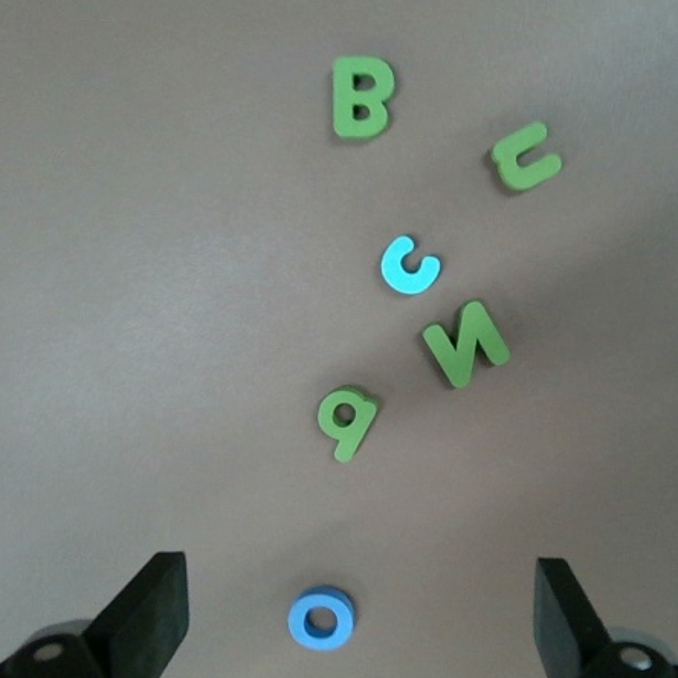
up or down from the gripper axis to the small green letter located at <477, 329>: Up
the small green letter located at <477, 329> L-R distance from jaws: Right 5 cm
